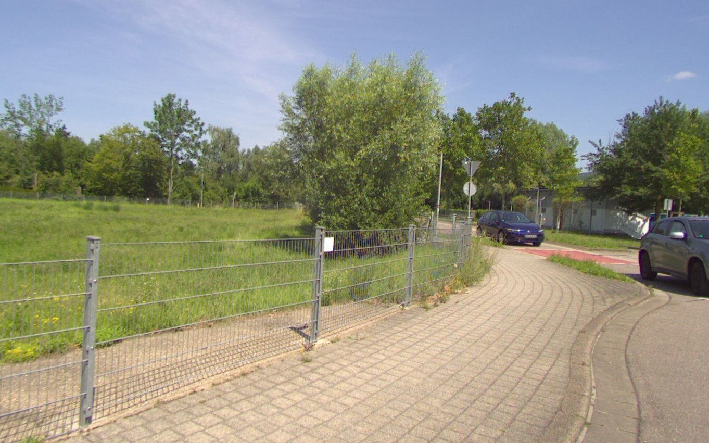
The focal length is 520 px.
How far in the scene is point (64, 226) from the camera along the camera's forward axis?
84.0 feet

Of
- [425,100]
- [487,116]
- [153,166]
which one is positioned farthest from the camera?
[153,166]

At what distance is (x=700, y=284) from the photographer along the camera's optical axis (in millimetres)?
11321

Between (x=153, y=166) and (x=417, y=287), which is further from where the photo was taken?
(x=153, y=166)

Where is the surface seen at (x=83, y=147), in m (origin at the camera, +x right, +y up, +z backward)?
(-40.61, 10.70, -73.86)

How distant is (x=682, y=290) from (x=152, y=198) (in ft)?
203

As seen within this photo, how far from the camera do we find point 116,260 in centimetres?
1507

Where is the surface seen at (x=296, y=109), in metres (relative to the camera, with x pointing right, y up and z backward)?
(-2.30, 4.25, -20.03)

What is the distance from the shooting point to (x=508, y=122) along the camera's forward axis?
48.8 meters

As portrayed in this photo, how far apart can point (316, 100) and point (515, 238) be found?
1065 centimetres

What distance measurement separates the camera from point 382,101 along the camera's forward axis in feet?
59.0

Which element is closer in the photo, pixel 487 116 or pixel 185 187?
pixel 487 116

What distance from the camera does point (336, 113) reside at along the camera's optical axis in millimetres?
17849

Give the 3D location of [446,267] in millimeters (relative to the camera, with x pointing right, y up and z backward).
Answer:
(1667, -806, -9716)

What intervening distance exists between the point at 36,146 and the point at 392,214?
209ft

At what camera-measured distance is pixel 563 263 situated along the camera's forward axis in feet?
47.8

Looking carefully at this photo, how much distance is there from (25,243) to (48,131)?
184 feet

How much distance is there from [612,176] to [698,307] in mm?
39396

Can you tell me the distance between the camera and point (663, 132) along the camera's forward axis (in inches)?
1655

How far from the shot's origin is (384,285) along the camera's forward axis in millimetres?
7981

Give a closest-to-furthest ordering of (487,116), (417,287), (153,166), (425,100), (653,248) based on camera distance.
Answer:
(417,287), (653,248), (425,100), (487,116), (153,166)

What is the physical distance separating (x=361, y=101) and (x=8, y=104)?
202 ft

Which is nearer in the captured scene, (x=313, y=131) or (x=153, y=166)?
(x=313, y=131)
